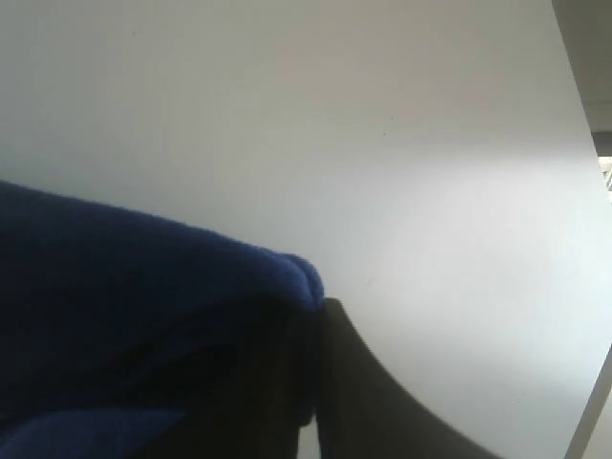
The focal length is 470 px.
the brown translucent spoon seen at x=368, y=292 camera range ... Not found.
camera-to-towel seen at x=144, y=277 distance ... 14.3 centimetres.
